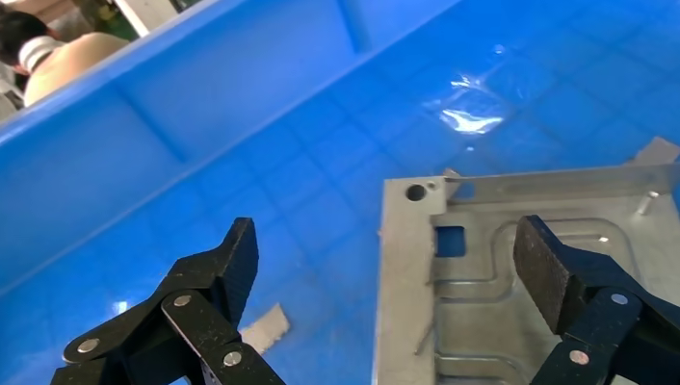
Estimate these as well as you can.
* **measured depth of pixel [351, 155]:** 0.259 m.
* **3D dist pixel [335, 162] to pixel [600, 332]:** 0.188 m.
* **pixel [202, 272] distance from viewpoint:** 0.123 m.
